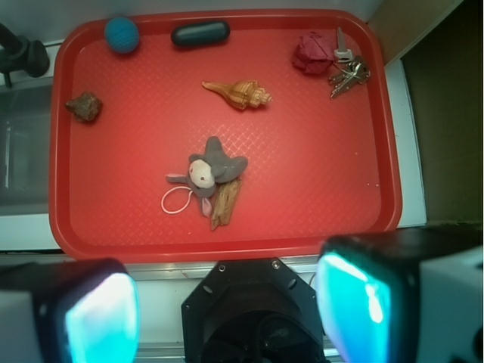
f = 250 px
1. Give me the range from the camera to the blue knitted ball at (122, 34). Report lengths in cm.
30.2 cm
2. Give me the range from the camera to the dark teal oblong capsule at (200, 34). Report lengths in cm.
31.7 cm
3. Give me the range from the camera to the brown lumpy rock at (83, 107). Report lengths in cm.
30.7 cm
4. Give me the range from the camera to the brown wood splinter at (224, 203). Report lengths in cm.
30.3 cm
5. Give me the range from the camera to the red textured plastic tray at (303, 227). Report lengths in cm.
31.2 cm
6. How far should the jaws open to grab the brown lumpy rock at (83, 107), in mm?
37 mm
